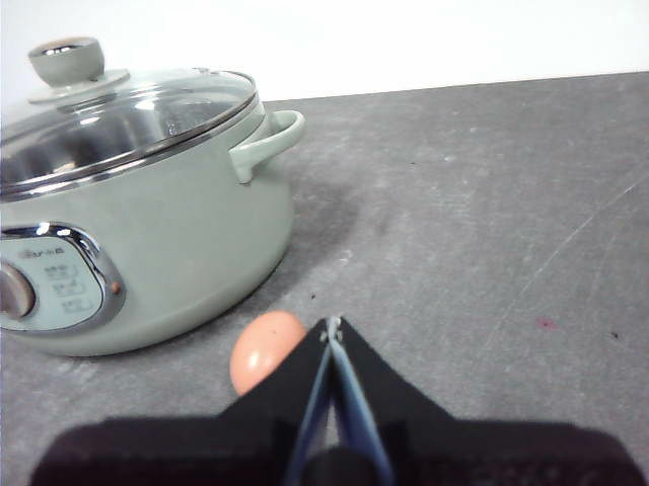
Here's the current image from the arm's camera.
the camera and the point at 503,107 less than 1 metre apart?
yes
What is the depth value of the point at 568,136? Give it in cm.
49.9 centimetres
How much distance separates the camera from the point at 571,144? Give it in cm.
48.2 centimetres
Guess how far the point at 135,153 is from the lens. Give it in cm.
25.8 centimetres
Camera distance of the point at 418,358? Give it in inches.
10.9 inches
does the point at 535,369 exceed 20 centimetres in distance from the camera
yes
